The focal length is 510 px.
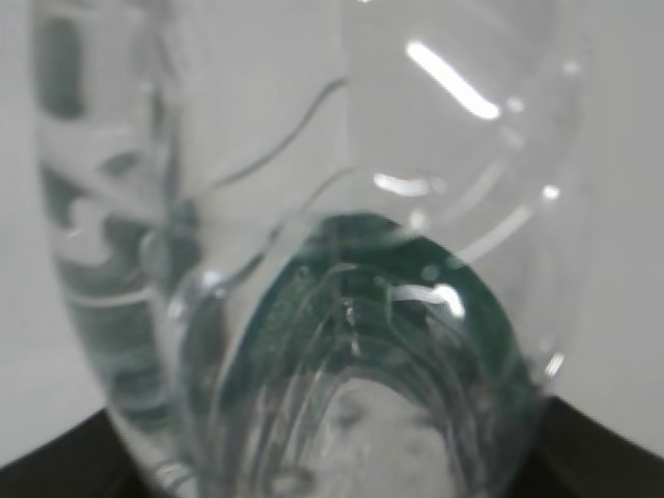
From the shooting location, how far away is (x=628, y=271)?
1.116 feet

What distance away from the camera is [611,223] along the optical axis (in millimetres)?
344

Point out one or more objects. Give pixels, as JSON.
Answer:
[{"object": "water bottle", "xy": [342, 310]}]

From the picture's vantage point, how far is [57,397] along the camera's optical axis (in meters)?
0.317

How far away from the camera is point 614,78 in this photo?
0.350 m

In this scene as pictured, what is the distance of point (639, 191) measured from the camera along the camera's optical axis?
0.343m

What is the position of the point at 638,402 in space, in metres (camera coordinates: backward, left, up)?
(-0.335, -0.199, -0.112)

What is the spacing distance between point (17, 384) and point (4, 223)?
0.300 ft

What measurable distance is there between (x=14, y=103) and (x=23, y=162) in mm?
31

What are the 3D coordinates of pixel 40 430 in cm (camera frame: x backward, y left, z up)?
(-30.6, 17.5, -11.9)

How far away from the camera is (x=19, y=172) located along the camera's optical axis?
27.1 centimetres

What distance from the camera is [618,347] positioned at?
1.104 feet

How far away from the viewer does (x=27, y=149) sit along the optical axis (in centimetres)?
27.5

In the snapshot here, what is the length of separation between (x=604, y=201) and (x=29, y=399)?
14.93 inches

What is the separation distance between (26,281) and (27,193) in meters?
0.049
